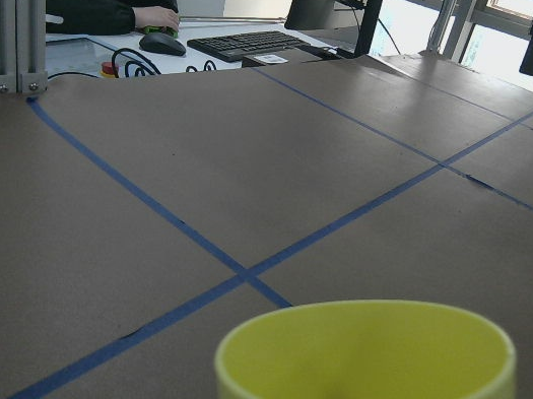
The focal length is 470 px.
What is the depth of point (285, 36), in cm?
154.1
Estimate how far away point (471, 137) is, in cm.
82.1
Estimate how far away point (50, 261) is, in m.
0.337
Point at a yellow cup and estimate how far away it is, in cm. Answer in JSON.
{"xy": [340, 348], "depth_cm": 14.9}
